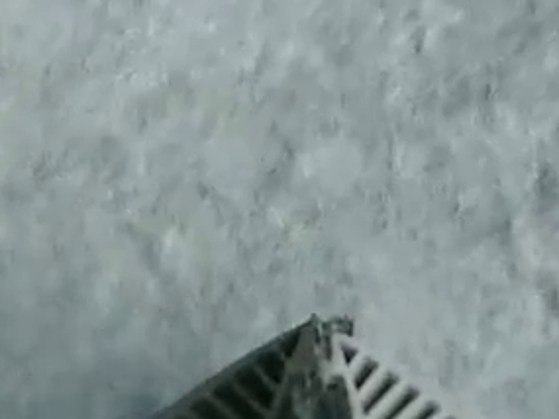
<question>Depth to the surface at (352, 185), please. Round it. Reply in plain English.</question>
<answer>The depth is 22 centimetres.</answer>
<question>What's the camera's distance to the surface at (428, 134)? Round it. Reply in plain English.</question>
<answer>Approximately 22 centimetres.</answer>
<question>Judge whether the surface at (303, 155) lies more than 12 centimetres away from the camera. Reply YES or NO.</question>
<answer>YES</answer>
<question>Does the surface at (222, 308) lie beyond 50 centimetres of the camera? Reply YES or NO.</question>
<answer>NO</answer>
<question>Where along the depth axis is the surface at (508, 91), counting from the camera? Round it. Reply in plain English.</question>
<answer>21 centimetres, roughly.</answer>
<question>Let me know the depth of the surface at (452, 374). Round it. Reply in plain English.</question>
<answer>The surface at (452, 374) sits about 20 centimetres away.</answer>
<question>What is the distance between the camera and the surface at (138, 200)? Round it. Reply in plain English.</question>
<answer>It's roughly 24 centimetres from the lens.</answer>
